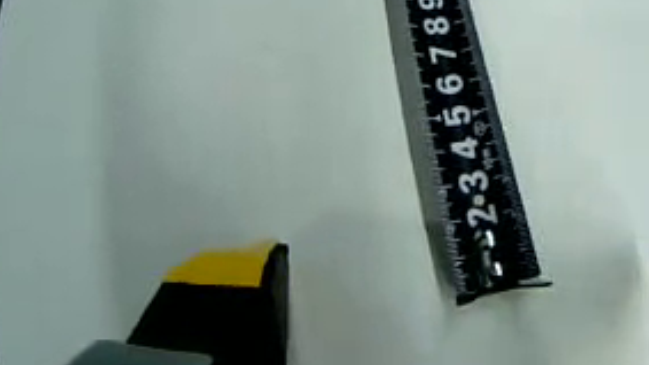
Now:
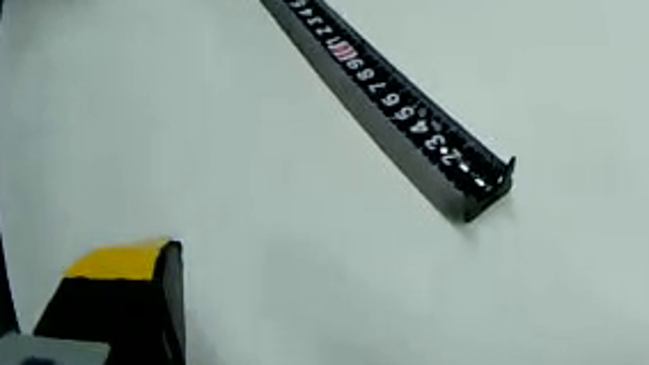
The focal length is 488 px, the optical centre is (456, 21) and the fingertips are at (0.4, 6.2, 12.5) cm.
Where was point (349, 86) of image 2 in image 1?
[405, 33]
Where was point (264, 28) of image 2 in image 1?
out of view
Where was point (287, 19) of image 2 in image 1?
out of view
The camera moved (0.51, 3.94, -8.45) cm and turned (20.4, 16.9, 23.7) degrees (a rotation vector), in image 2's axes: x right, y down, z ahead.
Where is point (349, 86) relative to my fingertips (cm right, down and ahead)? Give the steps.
Match in image 1: (405, 33)
Lens distortion: small
Corrected for the turn = (405, 33) rotated by (-20.4, -16.9, -23.7) degrees = (293, 278)
Parallax in y = 278 - 86 = 192 px
Pixels from centre = 278 - 21 = 257 px
Depth = (focal length * move down - pixels from centre * move ahead) / parallax = (488 * 3.94 - 257 * (-8.45)) / 192 = (1922.72 - (-2171.65)) / 192 = 4094.37 / 192 = 21.3 cm
Right of the camera = (x - centre x) * depth / focal length = (349 - 456) * 21.3 / 488 = -4.7 cm
Down from the camera = (y - centre y) * depth / focal length = (86 - 21) * 21.3 / 488 = 2.8 cm
From the fingertips = (right, down, depth) - fingertips = (-4.7, 2.8, 21.3) - (0.4, 6.2, 12.5) = (-5.1, -3.4, 8.8) cm
Is that point where the fingertips would close? no
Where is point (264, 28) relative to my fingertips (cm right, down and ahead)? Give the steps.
Match in image 1: out of view, so can't triangulate
Depth by eye ≈ 26.3 cm
Right of the camera ≈ -10.9 cm
Down from the camera ≈ 0.4 cm
From the fingertips = (right, down, depth) - fingertips = (-10.9, 0.4, 26.3) - (0.4, 6.2, 12.5) = (-11.3, -5.8, 13.8) cm
Is that point where the fingertips would close? no
